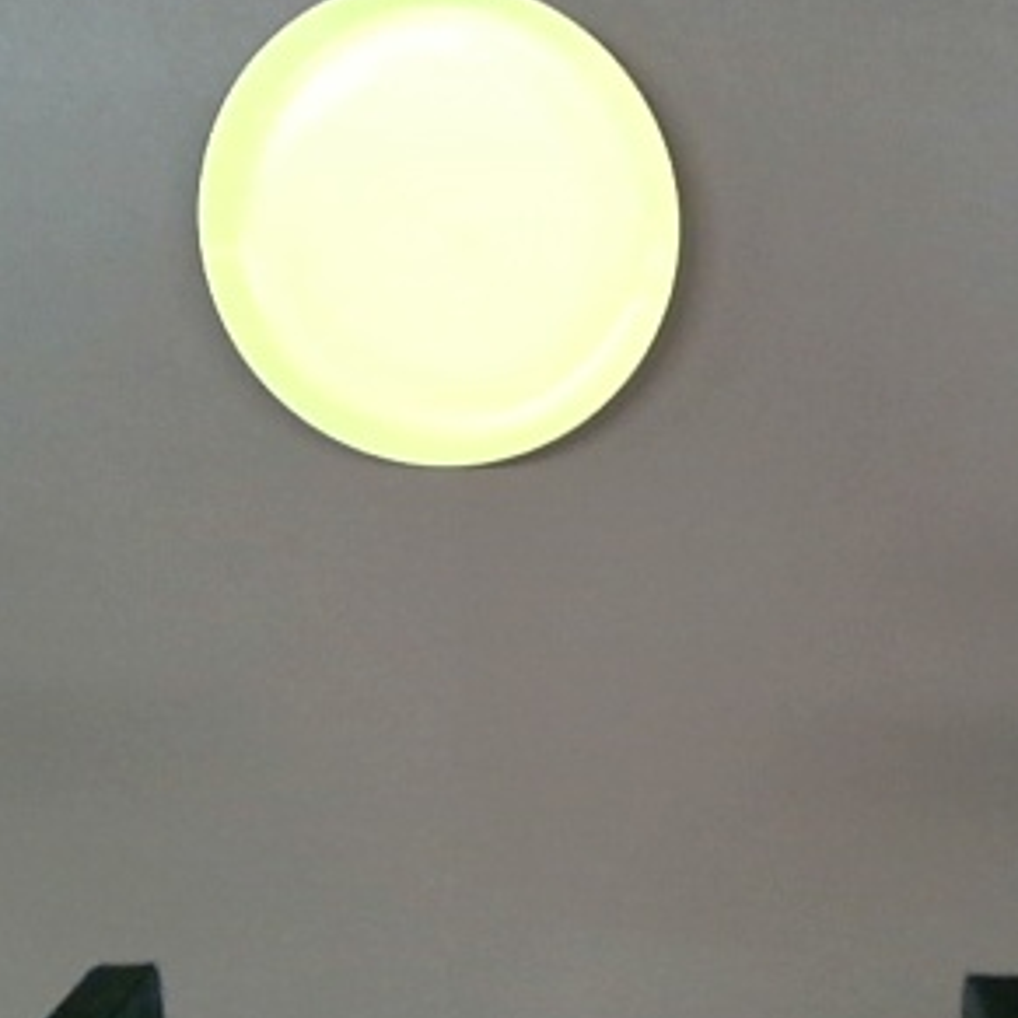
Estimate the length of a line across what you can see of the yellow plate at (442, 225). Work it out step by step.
Actual size ≈ 18.7 cm
Edges: (197, 222), (680, 222)
Size in the image = 680 - 197 = 483 px
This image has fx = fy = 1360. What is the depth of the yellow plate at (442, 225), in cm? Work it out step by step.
Depth = focal length × actual size / size in the image = 1360 × 18.7 / 483 = 52.7 cm
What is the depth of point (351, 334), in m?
0.540
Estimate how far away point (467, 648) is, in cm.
57.3
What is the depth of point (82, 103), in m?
0.528
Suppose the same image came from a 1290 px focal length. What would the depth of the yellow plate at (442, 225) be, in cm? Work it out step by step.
Depth = focal length × actual size / size in the image = 1290 × 18.7 / 483 = 49.9 cm
